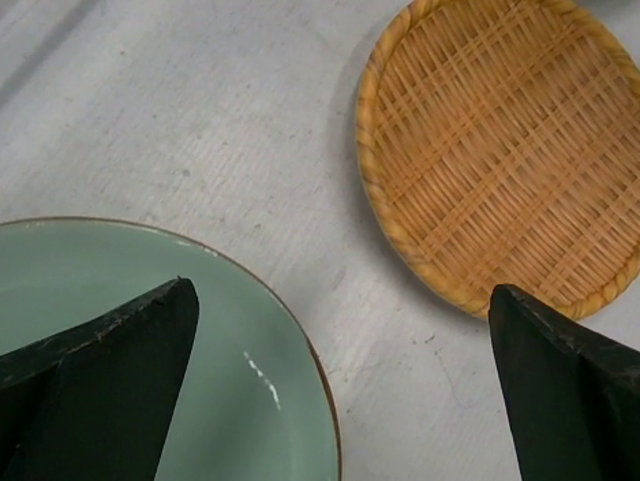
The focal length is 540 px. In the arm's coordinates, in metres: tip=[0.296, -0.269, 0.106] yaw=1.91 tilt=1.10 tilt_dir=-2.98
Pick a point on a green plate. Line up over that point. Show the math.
Green plate: at (250, 461)
Spot straight below the gripper: (289, 306)
Error right in the picture: about -0.011 m
Error up in the picture: about -0.063 m
Picture right, in the arm's axes = (cos(yaw), sin(yaw)) = (cos(1.91), sin(1.91)) = (-0.333, 0.943)
Picture up, in the arm's axes = (-sin(yaw), cos(yaw)) = (-0.943, -0.333)
Move = error right * picture right + error up * picture up = -0.011 * (-0.333, 0.943) + (-0.063) * (-0.943, -0.333) = (0.063, 0.011) m
Goal = tip + move = (0.296, -0.269) + (0.063, 0.011) = (0.359, -0.258) m
Length of the move = sqrt(0.063^2 + 0.011^2) = 0.064 m
Already lined up (within 0.02 m)? 0.064 >= 0.02, so no
